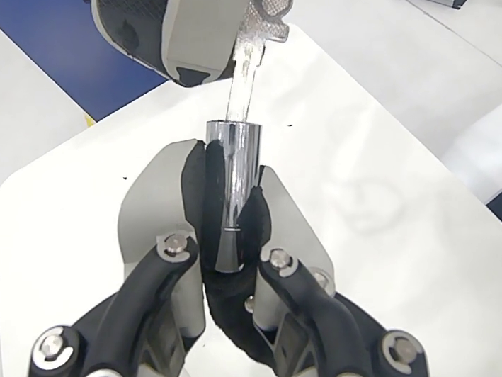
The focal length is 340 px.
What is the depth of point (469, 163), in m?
0.667
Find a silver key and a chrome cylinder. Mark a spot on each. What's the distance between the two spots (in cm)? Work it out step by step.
Silver key: pixel (263, 25), depth ≈ 11.7 cm
Chrome cylinder: pixel (234, 142), depth ≈ 11.0 cm
Difference across the image ≈ 4.3 cm
Depth difference = 11.7 − 11.0 = 0.7 cm
Total distance = √(difference across the image² + depth difference²) = √(4.3² + 0.7²) = 4.4 cm
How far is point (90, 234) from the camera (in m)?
0.481
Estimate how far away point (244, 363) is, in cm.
34.7
